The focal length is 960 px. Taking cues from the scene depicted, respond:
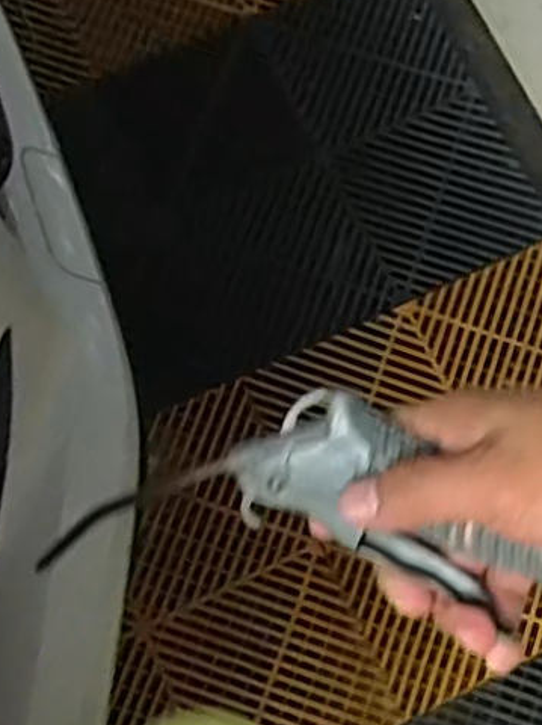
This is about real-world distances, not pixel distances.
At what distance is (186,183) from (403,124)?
0.260 meters

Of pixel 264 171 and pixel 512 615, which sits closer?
pixel 512 615

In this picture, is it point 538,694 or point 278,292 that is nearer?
point 538,694

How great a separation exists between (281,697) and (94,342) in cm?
55.0

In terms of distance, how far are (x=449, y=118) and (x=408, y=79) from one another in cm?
6.7

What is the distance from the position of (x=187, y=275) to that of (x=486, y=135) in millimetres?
381

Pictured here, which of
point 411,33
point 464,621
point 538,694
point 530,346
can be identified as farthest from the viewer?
point 411,33

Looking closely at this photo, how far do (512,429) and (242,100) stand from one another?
887mm

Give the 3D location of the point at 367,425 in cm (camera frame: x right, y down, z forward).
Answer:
(3.6, 2.3, 35.3)

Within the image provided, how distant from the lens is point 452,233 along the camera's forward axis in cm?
107.1

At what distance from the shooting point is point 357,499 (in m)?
0.336

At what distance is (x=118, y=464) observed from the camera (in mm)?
536

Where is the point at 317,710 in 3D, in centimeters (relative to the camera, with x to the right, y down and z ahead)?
(4.7, 35.0, 94.6)

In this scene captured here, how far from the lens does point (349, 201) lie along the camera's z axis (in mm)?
1071

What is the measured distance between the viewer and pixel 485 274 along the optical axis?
104.8 cm

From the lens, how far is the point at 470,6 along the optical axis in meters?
1.151

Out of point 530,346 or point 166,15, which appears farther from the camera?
point 166,15

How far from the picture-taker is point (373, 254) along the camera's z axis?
41.28 inches

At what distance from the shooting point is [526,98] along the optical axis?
1.117 m

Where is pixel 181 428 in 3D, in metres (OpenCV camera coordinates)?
(-0.092, 0.069, 1.004)

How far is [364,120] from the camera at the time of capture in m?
1.115

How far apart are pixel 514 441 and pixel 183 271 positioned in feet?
2.421

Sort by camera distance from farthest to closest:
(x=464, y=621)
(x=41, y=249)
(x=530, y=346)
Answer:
(x=530, y=346), (x=41, y=249), (x=464, y=621)
